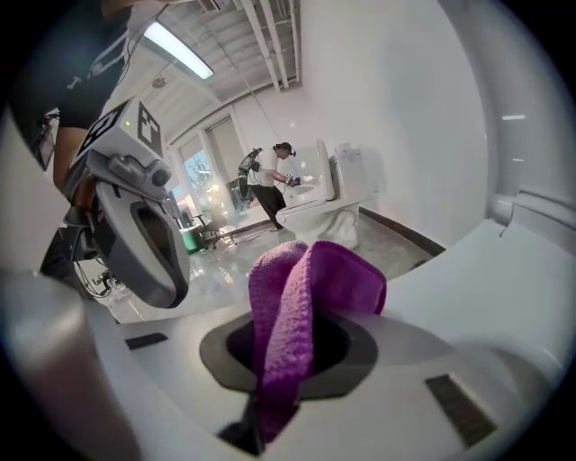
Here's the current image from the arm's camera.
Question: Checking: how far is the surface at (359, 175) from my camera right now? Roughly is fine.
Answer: About 0.78m.

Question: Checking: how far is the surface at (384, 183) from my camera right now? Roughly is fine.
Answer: About 0.96m.

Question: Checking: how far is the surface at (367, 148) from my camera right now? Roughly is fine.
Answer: About 1.02m.

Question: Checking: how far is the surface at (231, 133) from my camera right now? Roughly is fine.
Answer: About 2.50m.

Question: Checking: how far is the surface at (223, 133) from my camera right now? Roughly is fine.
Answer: About 2.51m.

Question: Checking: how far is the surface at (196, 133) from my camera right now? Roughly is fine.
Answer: About 2.37m.

